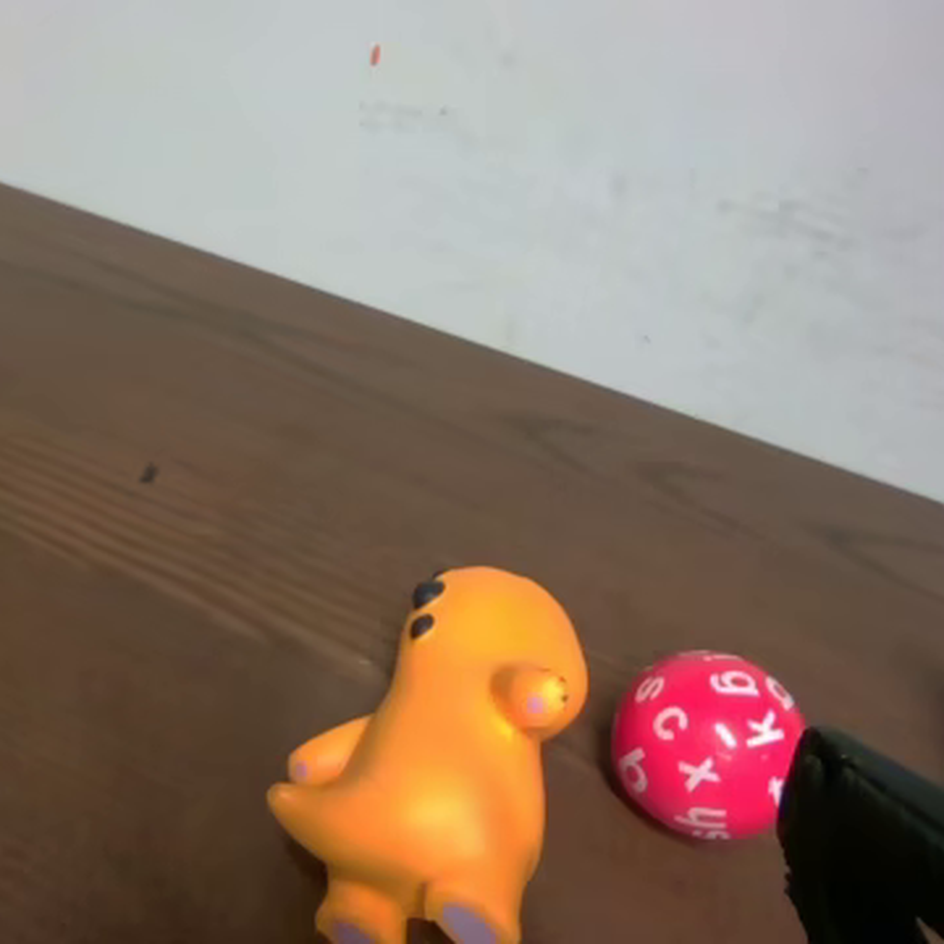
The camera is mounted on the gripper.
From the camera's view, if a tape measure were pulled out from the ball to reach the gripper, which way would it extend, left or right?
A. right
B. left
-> B. left
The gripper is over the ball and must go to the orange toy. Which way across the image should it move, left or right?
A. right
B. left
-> B. left
